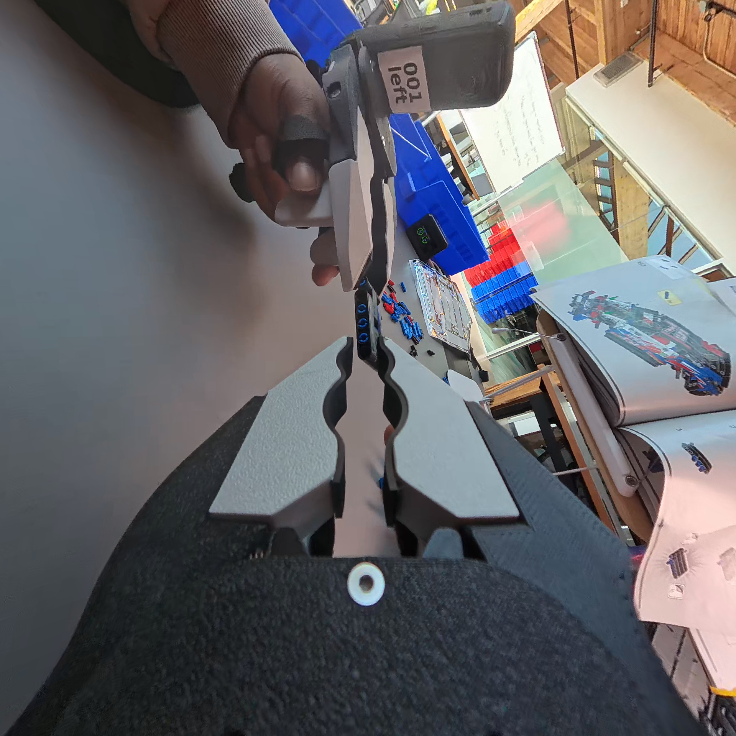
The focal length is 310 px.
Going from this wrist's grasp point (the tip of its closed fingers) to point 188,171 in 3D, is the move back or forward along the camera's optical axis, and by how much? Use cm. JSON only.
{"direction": "forward", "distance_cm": 6.7}

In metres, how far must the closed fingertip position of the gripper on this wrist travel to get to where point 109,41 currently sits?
0.25

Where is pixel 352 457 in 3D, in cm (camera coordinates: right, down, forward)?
(-1.2, 7.0, 24.2)

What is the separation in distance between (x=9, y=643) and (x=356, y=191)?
208 millimetres

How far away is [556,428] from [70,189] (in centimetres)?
190.9

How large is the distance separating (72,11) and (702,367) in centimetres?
62.2

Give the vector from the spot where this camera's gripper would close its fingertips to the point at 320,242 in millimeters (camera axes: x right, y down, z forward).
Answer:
(-33, -74, 65)

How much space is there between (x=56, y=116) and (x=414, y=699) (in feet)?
0.88

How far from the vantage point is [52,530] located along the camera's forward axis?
0.347ft

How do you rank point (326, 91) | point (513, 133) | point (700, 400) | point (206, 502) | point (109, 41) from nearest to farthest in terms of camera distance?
point (206, 502) → point (326, 91) → point (109, 41) → point (700, 400) → point (513, 133)

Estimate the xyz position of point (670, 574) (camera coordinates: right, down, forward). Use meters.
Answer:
(0.310, 0.211, 0.316)

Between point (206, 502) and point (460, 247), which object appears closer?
point (206, 502)

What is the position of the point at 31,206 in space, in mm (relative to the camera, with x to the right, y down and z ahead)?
(-149, -72, 137)

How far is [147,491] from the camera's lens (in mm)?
131

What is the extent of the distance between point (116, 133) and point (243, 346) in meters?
0.14

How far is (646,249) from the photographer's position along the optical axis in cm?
402.3

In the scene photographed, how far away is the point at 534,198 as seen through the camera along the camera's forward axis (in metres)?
4.71

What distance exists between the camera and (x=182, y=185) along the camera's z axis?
0.21m

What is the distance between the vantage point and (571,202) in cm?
434.0

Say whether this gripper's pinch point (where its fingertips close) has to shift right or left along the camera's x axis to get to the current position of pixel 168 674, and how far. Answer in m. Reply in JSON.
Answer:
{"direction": "left", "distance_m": 0.026}

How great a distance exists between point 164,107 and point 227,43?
7.4 cm

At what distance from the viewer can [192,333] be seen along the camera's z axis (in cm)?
17.5

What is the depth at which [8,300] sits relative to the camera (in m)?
0.12

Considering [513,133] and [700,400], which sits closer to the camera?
[700,400]

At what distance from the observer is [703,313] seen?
39.7cm

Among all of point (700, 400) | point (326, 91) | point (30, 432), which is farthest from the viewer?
point (700, 400)
